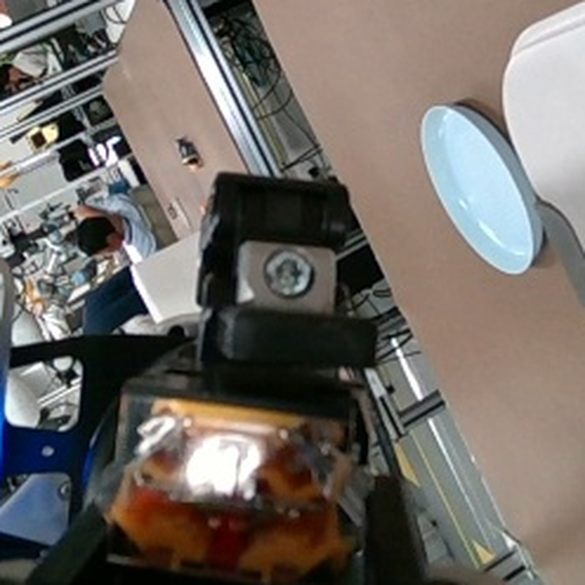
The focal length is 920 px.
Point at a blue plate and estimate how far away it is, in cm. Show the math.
Pixel: (472, 166)
Edge pixels: (442, 106), (524, 270)
Span in pixels = √((524 - 442)² + (270 - 106)²) = 183 px
Real span ≈ 17.8 cm
Distance from the camera = focal length · real span / span in pixels = 920 · 17.8 / 183 = 89.5 cm
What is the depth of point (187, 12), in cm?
195.1
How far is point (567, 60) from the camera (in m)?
0.399
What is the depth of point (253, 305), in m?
0.156
